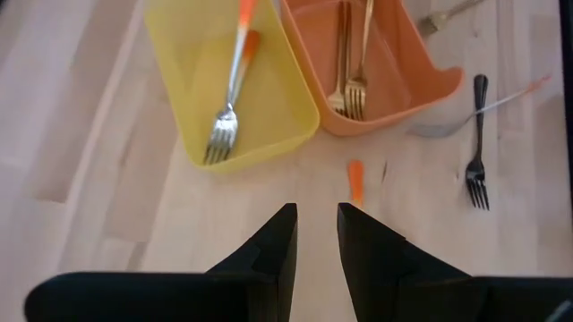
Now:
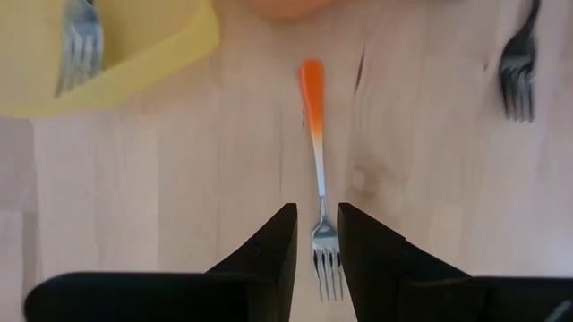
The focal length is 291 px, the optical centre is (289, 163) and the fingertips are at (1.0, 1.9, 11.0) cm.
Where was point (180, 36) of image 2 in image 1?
[303, 139]
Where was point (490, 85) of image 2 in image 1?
[461, 186]
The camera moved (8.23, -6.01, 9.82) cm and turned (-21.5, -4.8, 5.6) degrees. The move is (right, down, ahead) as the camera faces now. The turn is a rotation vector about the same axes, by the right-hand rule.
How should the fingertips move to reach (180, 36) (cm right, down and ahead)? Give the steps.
Match in image 1: (303, 139)
Lens distortion: small
With the camera's turn undone = (303, 139) rotated by (21.5, 4.8, -5.6) degrees = (322, 16)
Disparity in x = 322 - 180 = 142 px
Pixels from centre = 322 - 289 = 33 px
Depth = (focal length * move right - pixels from centre * move ahead) / disparity = (291 * 8.23 - 33 * 9.82) / 142 = (2394.93 - 324.06) / 142 = 2070.87 / 142 = 14.6 cm
Right of the camera = (x - centre x) * depth / focal length = (180 - 289) * 14.6 / 291 = -5.5 cm
Down from the camera = (y - centre y) * depth / focal length = (36 - 163) * 14.6 / 291 = -6.4 cm
Offset = (right, down, depth) - fingertips = (-5.5, -6.4, 14.6) - (1.0, 1.9, 11.0) = (-6.5, -8.3, 3.6) cm
Between the fingers? no
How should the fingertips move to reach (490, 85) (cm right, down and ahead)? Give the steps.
Match in image 1: (461, 186)
Lens distortion: small
With the camera's turn undone = (461, 186) rotated by (21.5, 4.8, -5.6) degrees = (503, 52)
Disparity in y = 52 - 85 = -33 px
Pixels from centre = 52 - 163 = -111 px
Depth = (focal length * move down - pixels from centre * move ahead) / disparity = (291 * (-6.01) - (-111) * 9.82) / (-33) = (-1748.91 - (-1090.02)) / (-33) = -658.89 / (-33) = 20.0 cm
Right of the camera ≈ 14.0 cm
Down from the camera ≈ -5.5 cm
Offset = (right, down, depth) - fingertips = (14.0, -5.5, 20.0) - (1.0, 1.9, 11.0) = (13.0, -7.4, 9.0) cm
Between the fingers? no
